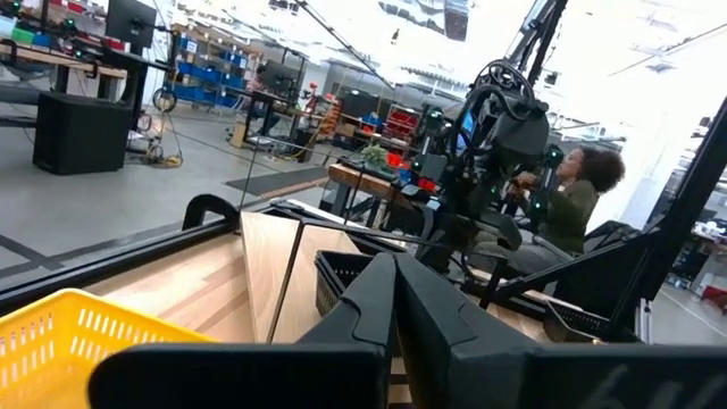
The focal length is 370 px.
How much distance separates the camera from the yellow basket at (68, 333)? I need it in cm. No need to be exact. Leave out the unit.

30

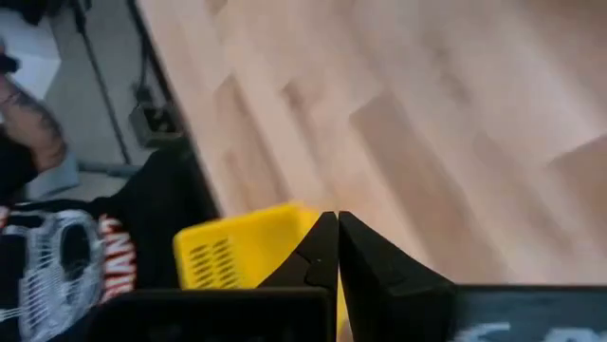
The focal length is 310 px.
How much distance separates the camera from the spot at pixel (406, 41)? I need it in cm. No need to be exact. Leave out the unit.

24

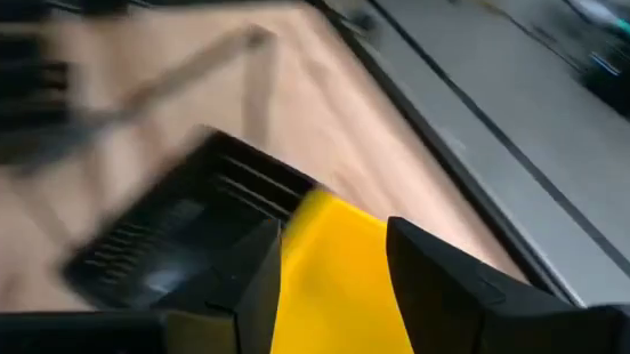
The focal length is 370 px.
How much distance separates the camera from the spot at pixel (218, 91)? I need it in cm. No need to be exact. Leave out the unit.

51

